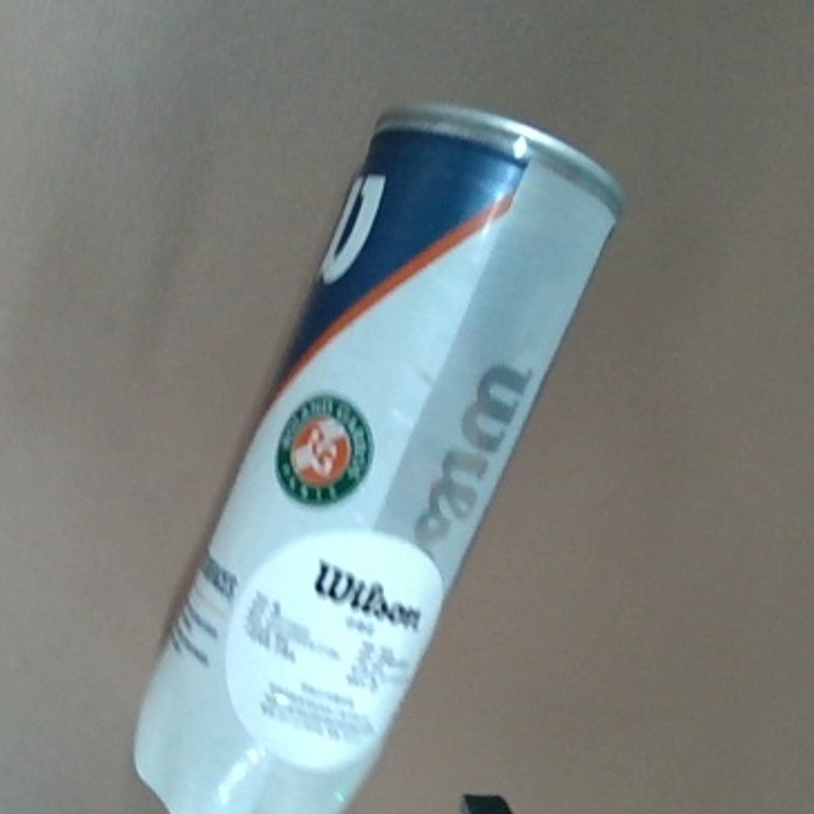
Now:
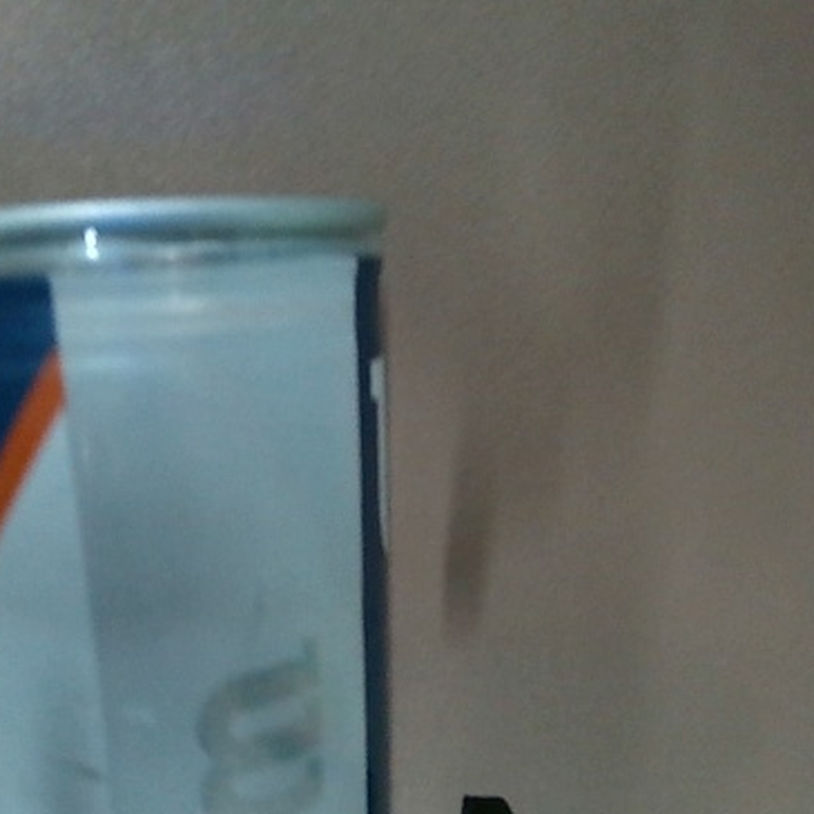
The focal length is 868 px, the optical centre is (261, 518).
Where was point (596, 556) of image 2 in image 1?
[561, 442]
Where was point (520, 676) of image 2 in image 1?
[499, 500]
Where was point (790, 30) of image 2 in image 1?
[731, 204]
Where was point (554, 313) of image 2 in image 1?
[585, 298]
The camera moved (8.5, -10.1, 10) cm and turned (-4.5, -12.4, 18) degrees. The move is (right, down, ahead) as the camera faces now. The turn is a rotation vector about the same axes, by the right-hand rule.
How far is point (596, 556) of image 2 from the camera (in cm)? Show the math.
Same point in image 1: (561, 442)
Lens distortion: small
With the camera's turn undone = (561, 442) rotated by (4.5, 12.4, -18) degrees = (739, 230)
Parallax in y = 230 − 556 = -326 px
Pixels from centre = 230 − 518 = -288 px
Depth = (focal length × move down − pixels from centre × move ahead) ÷ parallax = (868 × (-10.1) − (-288) × 10) ÷ (-326) = (-8766.8 − (-2880)) ÷ (-326) = -5886.8 ÷ (-326) = 18.1 cm
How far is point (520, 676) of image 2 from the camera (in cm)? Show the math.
Same point in image 1: (499, 500)
Lens distortion: small
With the camera's turn undone = (499, 500) rotated by (4.5, 12.4, -18) degrees = (686, 317)
Parallax in y = 317 − 676 = -359 px
Pixels from centre = 317 − 518 = -201 px
Depth = (focal length × move down − pixels from centre × move ahead) ÷ parallax = (868 × (-10.1) − (-201) × 10) ÷ (-359) = (-8766.8 − (-2010)) ÷ (-359) = -6756.8 ÷ (-359) = 18.8 cm
